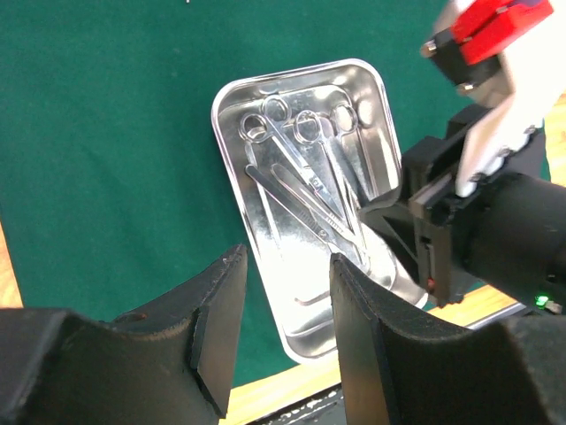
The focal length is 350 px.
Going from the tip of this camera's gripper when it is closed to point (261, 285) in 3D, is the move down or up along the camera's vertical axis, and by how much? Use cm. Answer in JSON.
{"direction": "down", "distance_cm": 4.6}

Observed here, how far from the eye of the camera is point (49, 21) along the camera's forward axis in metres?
0.252

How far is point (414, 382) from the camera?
2.17 inches

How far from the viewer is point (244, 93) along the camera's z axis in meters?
0.298

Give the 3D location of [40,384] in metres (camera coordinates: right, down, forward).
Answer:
(-0.024, 0.016, 0.032)

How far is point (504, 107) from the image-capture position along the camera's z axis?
12.5 cm

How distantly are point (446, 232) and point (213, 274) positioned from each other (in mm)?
106

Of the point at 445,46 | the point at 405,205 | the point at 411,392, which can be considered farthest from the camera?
the point at 405,205

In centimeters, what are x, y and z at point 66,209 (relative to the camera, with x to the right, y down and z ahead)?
(-16.8, -0.5, 25.9)

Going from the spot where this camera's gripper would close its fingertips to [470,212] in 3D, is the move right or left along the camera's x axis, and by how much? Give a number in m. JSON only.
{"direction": "right", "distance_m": 0.083}

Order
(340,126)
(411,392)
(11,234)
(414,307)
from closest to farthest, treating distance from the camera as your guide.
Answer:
(411,392) → (414,307) → (11,234) → (340,126)

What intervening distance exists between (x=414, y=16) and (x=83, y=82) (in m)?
0.337

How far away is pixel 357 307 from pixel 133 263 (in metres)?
0.237

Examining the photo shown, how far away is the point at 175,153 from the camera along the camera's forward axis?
0.286 metres

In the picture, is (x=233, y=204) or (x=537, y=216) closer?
(x=537, y=216)

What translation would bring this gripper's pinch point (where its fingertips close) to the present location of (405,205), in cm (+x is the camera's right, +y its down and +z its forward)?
(6.7, -2.4, 4.6)

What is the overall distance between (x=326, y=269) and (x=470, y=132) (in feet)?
0.728

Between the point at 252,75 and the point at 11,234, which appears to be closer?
the point at 11,234

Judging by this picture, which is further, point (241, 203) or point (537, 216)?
point (241, 203)

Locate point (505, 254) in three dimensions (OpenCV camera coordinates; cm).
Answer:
(9.5, 1.7, 15.0)

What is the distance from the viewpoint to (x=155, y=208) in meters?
0.281

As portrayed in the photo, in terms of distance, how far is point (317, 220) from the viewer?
337 millimetres

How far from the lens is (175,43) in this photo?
11.20 inches

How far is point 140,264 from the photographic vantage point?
278mm

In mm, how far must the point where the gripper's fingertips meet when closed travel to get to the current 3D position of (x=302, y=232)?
182

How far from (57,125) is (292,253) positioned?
0.217 metres

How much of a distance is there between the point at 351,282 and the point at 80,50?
0.276 metres
